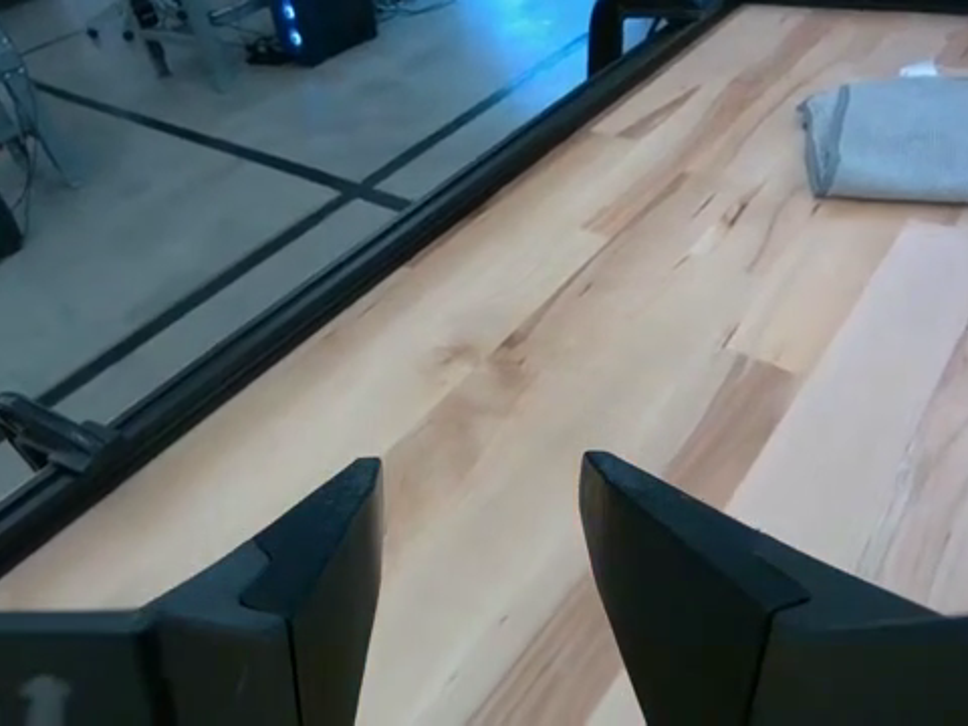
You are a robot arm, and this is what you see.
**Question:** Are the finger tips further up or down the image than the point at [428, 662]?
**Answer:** Up

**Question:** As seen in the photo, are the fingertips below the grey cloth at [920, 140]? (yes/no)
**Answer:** Yes

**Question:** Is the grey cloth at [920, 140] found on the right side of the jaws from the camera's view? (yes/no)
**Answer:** Yes

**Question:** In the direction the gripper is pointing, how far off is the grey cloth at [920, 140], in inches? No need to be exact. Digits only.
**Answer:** 13

